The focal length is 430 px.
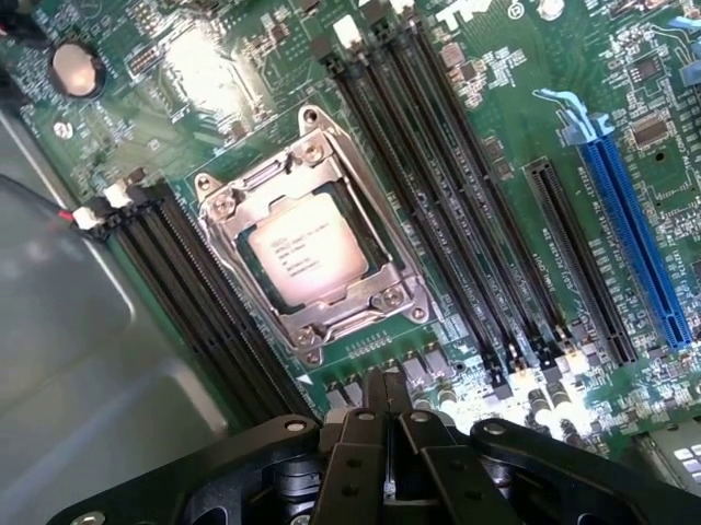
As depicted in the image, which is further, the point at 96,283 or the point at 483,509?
the point at 96,283

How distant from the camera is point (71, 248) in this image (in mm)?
195

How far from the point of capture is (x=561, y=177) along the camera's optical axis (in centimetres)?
16.6

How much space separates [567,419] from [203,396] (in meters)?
0.181

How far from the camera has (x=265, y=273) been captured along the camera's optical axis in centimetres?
19.4

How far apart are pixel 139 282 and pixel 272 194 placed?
0.087 metres

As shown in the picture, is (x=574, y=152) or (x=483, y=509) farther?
(x=574, y=152)

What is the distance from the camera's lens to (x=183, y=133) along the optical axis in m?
0.186

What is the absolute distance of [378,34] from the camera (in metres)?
0.147

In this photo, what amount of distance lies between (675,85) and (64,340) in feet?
0.821

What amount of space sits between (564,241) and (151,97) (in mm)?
180

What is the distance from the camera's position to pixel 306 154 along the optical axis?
0.173 meters

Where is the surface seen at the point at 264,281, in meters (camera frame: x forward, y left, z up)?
(0.196, 0.039, -0.006)

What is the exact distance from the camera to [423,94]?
0.161m

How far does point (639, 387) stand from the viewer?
0.186m

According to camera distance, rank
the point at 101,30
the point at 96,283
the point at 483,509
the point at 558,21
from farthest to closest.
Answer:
the point at 96,283
the point at 101,30
the point at 558,21
the point at 483,509

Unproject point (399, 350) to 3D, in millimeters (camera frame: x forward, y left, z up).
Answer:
(200, -23, -39)

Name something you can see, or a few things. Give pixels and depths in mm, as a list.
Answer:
- green motherboard (493, 67): 158 mm
